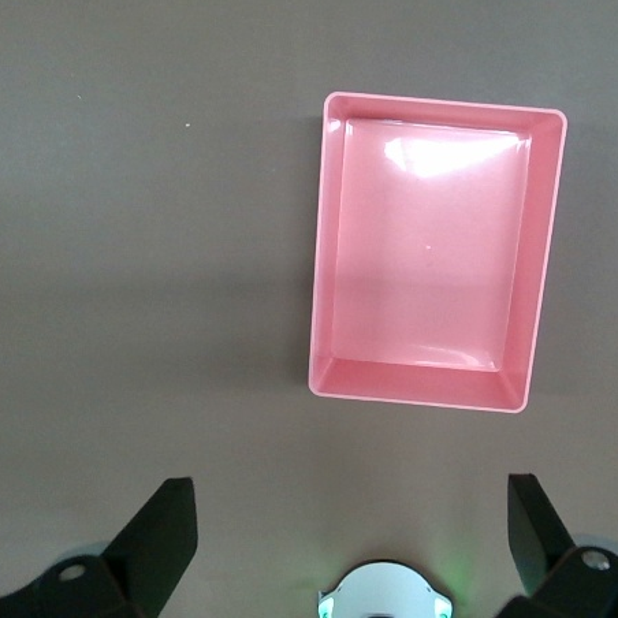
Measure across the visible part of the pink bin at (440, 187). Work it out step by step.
Actual span ~ 24.5 cm
Edges: (318, 243), (546, 262)
Span in the image = sqrt((546 - 318)**2 + (262 - 243)**2) = 229 px
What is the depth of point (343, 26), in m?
0.599
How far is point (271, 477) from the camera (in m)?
0.718
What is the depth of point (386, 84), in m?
0.610
